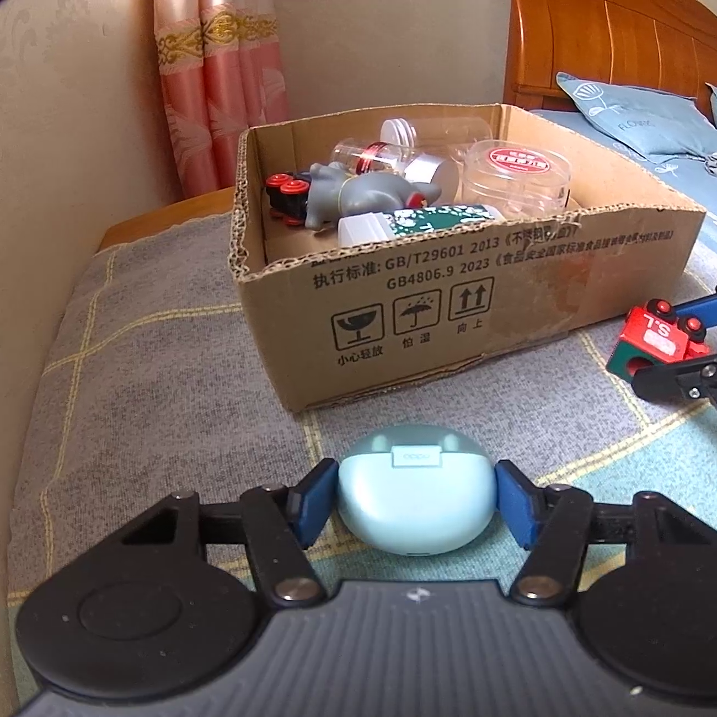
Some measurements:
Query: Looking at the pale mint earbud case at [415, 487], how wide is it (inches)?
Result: Looks like 2.1 inches.
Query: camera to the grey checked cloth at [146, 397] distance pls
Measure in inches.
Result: It's roughly 7.1 inches from the lens.
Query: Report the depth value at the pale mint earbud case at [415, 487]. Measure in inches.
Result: Maybe 5.2 inches.
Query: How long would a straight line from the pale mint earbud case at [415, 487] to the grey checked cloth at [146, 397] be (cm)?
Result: Looks like 15.2 centimeters.
